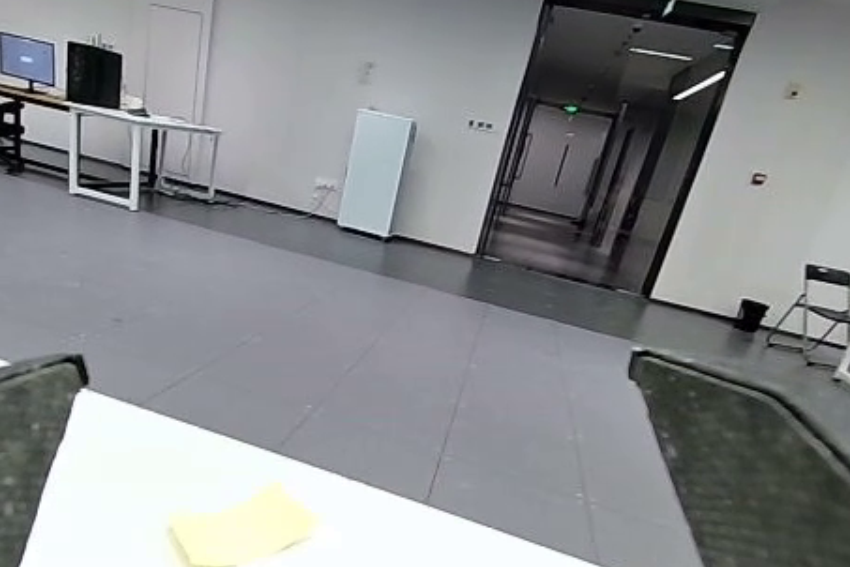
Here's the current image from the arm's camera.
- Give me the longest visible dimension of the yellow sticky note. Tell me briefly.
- It measures roughly 3.5 inches.
